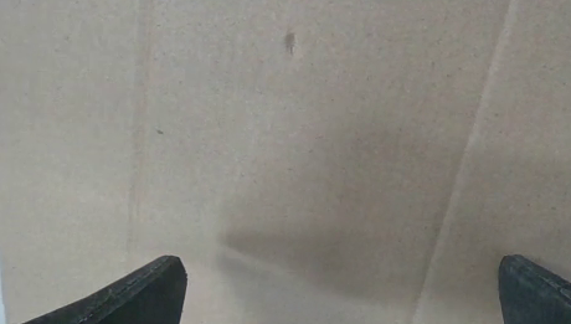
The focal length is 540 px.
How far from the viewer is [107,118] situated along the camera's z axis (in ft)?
0.57

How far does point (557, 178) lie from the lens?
0.437ft

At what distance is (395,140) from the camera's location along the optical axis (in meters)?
0.14

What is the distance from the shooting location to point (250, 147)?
160 mm

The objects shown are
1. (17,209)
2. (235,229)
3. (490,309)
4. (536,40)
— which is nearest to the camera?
(536,40)

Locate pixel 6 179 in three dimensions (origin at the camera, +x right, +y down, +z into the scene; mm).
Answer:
(-93, 6, 192)

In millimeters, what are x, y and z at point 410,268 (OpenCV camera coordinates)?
(37, 31, 153)

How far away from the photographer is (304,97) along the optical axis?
0.494 ft

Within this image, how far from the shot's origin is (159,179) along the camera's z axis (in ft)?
0.57

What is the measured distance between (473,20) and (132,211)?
0.387 feet

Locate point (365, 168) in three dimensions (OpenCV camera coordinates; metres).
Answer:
(0.023, 0.002, 0.150)

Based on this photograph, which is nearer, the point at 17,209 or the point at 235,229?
the point at 235,229

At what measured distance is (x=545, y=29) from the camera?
0.13 metres

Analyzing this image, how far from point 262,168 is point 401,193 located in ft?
0.14

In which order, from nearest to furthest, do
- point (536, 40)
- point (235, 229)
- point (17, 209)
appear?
1. point (536, 40)
2. point (235, 229)
3. point (17, 209)

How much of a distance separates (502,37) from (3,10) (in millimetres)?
144

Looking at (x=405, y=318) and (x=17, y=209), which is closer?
(x=405, y=318)

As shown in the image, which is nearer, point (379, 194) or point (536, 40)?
point (536, 40)

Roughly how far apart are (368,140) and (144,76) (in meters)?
0.07

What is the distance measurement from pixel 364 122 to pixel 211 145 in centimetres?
4.7

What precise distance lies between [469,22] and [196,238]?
0.10 m

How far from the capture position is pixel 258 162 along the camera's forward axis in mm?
160

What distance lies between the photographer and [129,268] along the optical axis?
186 millimetres
